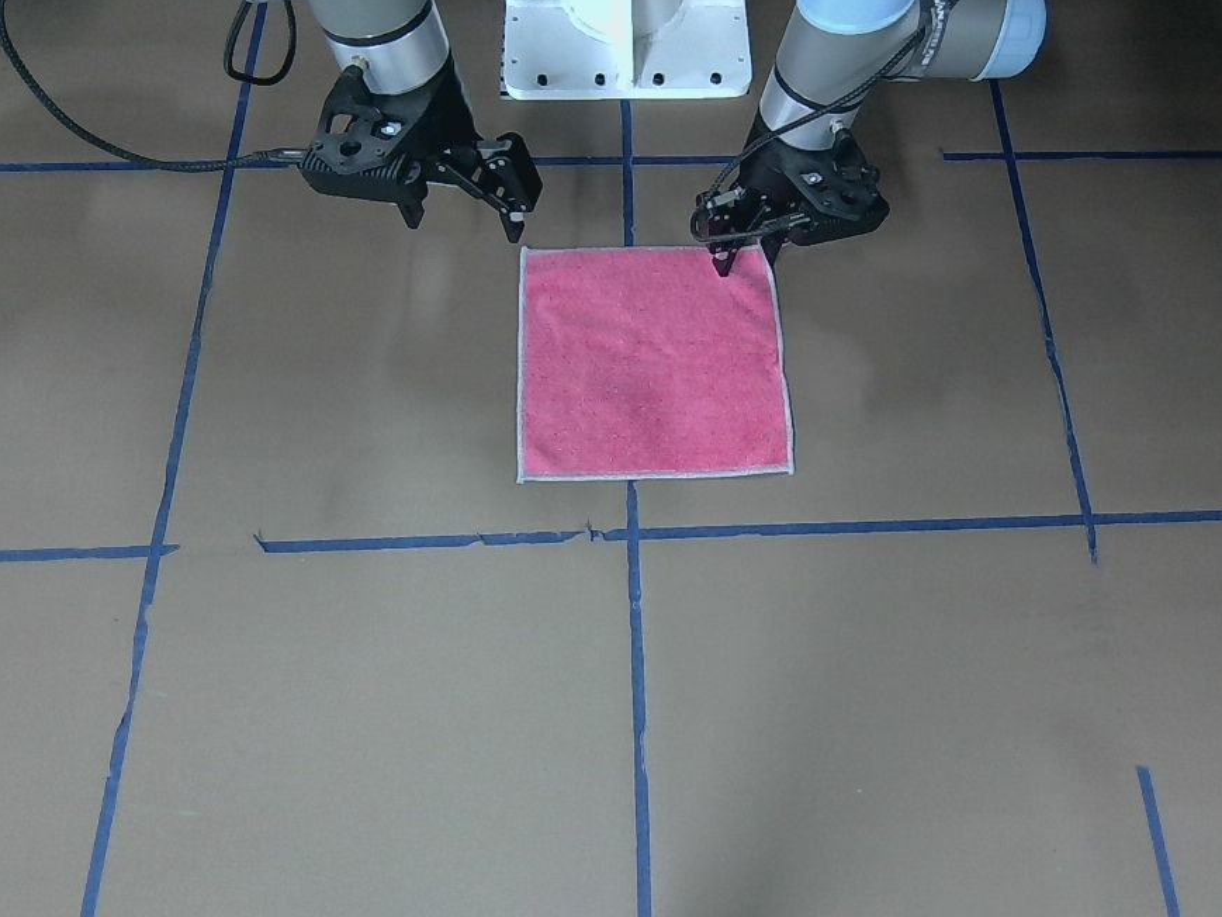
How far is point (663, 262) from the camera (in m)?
0.938
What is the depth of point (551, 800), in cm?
74.7
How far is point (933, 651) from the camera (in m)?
0.809
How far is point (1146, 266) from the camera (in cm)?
97.1
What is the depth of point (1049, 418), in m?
0.892
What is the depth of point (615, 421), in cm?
87.7
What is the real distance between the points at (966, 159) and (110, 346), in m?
0.853
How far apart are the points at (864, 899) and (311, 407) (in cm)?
61.7
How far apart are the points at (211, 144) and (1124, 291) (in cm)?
92.3
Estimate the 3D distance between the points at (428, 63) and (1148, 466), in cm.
69.2
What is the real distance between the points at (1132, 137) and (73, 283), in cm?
107.0
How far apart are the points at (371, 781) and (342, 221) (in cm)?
52.8
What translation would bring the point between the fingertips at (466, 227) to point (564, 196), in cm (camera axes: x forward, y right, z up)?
14.8, 6.3, 6.0
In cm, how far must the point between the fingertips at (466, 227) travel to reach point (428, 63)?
19.1
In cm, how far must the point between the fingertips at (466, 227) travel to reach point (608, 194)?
19.4
